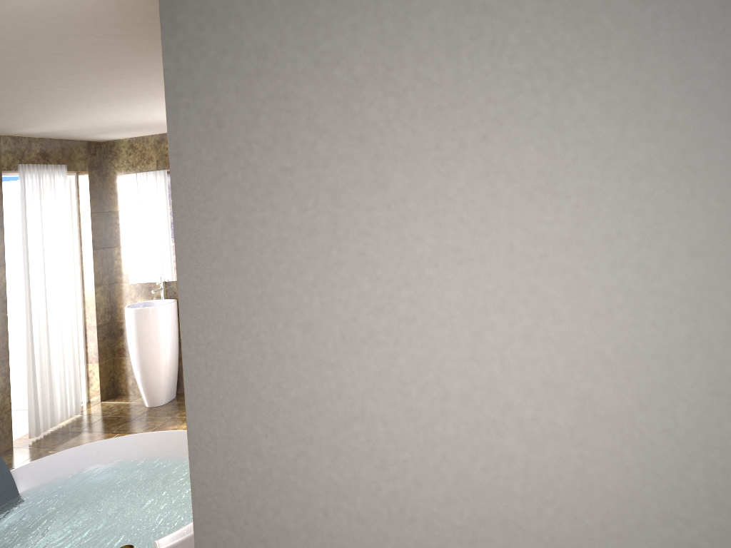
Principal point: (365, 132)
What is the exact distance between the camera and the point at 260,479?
1.51 meters

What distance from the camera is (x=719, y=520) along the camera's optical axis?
48.4 inches

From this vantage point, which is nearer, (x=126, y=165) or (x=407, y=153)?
(x=407, y=153)

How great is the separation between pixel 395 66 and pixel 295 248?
51 cm

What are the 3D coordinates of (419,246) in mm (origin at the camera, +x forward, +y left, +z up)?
(1433, -125, -266)

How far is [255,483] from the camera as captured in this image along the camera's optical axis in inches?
59.5

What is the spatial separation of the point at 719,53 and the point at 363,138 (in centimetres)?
79

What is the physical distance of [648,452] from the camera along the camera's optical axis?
1.27 m

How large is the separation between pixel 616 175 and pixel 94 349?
5.89 meters

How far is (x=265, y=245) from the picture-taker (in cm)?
154

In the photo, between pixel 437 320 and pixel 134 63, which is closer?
pixel 437 320

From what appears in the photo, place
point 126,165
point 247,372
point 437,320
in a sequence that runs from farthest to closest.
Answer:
point 126,165 > point 247,372 > point 437,320

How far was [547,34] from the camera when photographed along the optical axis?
54.4 inches

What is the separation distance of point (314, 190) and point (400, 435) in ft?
1.96

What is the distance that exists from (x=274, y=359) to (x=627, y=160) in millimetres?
952

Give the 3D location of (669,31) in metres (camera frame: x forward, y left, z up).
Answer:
(1.31, -0.65, 0.21)

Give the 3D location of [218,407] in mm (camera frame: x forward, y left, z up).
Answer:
(1552, 371, -694)

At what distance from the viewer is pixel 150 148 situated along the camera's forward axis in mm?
6093

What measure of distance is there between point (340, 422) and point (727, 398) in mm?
829

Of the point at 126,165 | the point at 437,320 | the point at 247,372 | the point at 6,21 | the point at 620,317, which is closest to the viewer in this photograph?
the point at 620,317

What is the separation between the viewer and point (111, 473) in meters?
4.02

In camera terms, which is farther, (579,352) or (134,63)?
(134,63)

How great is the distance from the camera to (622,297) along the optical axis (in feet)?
4.28
